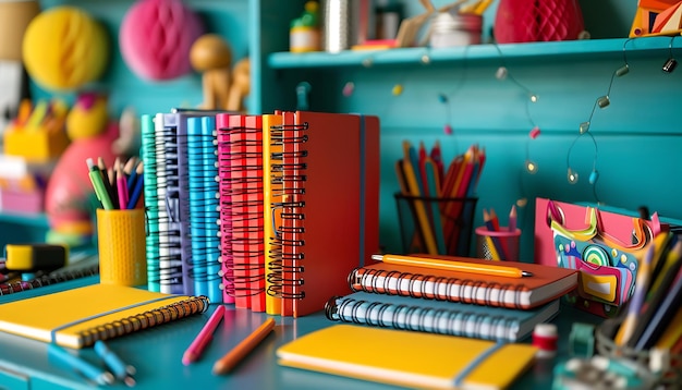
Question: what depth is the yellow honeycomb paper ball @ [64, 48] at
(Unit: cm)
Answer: Approx. 172.3 centimetres.

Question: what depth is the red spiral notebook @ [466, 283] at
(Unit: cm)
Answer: Approx. 107.8 centimetres.

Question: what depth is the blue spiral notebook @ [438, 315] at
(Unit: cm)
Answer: Approx. 105.2 centimetres.

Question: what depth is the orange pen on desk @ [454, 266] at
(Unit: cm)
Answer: Approx. 113.9 centimetres.

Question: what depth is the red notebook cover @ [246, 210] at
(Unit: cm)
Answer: Approx. 118.3 centimetres.

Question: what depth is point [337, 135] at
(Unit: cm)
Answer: Approx. 117.8 centimetres.

